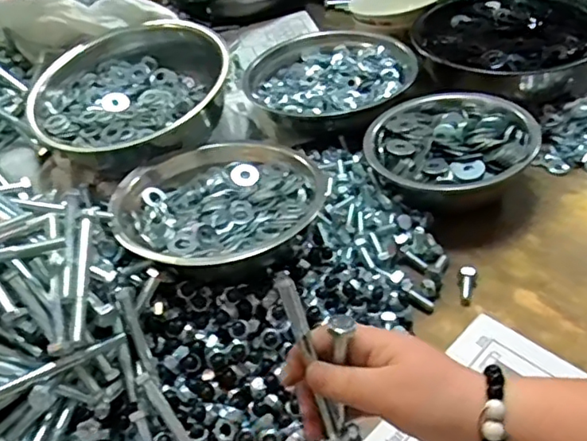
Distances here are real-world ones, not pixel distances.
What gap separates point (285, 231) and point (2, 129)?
410mm

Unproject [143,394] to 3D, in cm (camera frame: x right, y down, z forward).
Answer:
(-11.2, 13.0, 43.1)

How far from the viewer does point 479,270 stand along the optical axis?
0.55m

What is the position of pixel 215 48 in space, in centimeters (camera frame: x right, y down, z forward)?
(-8.6, -19.1, 64.1)

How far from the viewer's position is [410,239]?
0.58m

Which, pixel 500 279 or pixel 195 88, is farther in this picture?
pixel 195 88

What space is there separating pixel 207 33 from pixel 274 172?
8.19 inches

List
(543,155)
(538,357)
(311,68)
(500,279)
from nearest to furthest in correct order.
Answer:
1. (538,357)
2. (500,279)
3. (543,155)
4. (311,68)

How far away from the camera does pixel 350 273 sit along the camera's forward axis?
51.2 centimetres

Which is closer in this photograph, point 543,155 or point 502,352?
point 502,352

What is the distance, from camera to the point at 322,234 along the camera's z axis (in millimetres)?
548

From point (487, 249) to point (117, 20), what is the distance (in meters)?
0.51

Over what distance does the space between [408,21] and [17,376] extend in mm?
679

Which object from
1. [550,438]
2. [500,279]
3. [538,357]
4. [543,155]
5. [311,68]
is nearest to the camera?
[550,438]

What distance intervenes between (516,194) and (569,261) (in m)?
0.10

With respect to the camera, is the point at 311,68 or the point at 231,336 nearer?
the point at 231,336

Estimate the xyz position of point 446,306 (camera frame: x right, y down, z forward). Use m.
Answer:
(0.141, 0.079, 0.530)

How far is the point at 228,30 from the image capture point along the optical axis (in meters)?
1.02

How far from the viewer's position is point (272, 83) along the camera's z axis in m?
0.80

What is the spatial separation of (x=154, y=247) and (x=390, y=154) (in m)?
0.28

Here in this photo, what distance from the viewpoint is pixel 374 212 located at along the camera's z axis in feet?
1.90

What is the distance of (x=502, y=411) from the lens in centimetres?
29.8

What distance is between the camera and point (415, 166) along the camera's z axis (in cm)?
58.8
